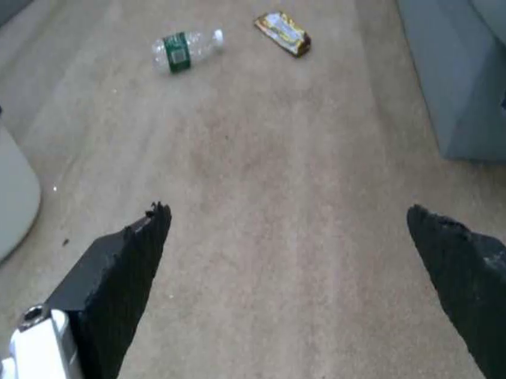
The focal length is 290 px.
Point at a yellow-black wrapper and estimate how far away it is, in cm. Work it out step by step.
Location: (283, 32)
Endpoints: (275, 42), (293, 20)
Apparent span = √((293 − 275)² + (42 − 20)²) = 28 px
True span ≈ 7.6 cm
Depth = focal length × true span ÷ apparent span = 290 × 7.6 ÷ 28 = 78.7 cm
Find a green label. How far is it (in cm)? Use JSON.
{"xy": [185, 48], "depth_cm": 69.5}
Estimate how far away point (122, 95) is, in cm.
70.3
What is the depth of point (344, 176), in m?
0.526
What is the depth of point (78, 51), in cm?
82.1
